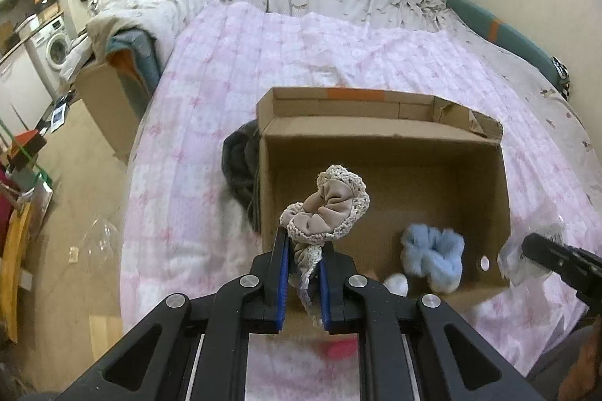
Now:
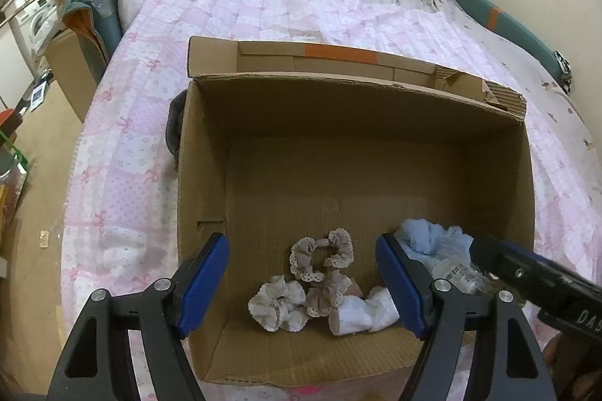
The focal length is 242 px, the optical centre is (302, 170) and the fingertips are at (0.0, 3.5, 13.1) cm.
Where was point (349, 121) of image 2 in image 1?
[365, 156]
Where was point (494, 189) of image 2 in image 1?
[479, 198]
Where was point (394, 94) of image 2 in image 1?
[396, 140]
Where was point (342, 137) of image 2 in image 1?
[360, 165]
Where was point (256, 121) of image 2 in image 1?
[298, 159]
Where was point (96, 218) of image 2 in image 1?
[162, 234]
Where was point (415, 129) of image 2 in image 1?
[414, 158]
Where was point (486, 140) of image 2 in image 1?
[473, 160]
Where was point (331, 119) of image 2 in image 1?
[352, 156]
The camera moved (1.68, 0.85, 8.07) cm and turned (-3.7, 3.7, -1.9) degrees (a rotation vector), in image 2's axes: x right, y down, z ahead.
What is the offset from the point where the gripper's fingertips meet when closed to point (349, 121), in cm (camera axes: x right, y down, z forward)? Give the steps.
Same point in image 1: (365, 156)
Lens distortion: too large to triangulate
Estimated depth: about 18.7 cm
Right of the camera: about 3.8 cm
Down from the camera: about -4.0 cm
Offset = (right, down, depth) - fingertips = (3.8, -4.0, 18.7) - (0.0, 3.5, 13.1) = (3.8, -7.5, 5.6) cm
Between the fingers? no
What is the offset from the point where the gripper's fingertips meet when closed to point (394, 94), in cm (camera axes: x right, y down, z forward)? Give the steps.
Same point in image 1: (396, 140)
Lens distortion: too large to triangulate
Estimated depth: about 14.1 cm
Right of the camera: about 5.9 cm
Down from the camera: about -4.8 cm
Offset = (right, down, depth) - fingertips = (5.9, -4.8, 14.1) - (0.0, 3.5, 13.1) = (5.9, -8.3, 1.0) cm
Between the fingers? no
